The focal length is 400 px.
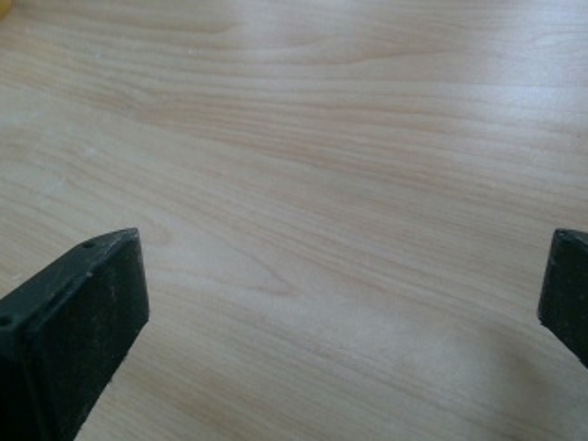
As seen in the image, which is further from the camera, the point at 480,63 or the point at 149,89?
the point at 149,89

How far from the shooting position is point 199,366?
113 mm

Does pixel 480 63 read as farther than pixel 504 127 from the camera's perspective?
Yes

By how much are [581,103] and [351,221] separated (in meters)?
0.103

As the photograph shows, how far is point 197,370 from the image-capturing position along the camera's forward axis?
0.113 m

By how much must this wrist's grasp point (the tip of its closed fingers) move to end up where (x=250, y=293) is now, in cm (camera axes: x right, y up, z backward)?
(-2.7, -1.6, -1.2)

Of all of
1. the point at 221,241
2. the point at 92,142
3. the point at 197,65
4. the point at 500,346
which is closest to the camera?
the point at 500,346

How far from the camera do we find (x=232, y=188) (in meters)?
0.150

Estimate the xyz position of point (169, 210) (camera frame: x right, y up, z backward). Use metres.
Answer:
(-0.045, 0.004, -0.148)

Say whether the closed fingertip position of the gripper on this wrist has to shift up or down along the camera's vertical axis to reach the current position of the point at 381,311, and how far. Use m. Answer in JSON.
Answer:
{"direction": "down", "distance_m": 0.020}

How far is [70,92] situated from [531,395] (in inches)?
9.01

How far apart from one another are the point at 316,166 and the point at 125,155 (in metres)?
0.082

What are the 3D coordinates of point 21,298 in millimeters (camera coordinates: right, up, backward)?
(-42, -12, -63)

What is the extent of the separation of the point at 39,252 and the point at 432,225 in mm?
138

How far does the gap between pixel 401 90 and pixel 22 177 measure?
16.4 cm

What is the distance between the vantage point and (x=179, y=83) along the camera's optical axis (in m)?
0.194

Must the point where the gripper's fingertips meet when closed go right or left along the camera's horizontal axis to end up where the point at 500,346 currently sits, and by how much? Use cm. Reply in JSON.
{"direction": "right", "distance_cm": 4.2}

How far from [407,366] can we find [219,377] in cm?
5.1

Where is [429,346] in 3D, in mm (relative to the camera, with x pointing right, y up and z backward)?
(37, -34, -107)

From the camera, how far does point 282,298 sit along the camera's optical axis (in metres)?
0.121

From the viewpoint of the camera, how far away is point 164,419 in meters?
0.107

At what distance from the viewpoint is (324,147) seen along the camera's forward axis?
0.155m

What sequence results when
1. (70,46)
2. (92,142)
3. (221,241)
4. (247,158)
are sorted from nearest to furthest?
1. (221,241)
2. (247,158)
3. (92,142)
4. (70,46)

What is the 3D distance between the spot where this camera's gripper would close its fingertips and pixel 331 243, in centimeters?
1.8

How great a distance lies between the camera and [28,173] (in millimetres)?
173

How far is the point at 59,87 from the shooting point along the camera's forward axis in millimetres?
208

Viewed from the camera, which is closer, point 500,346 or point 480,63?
point 500,346
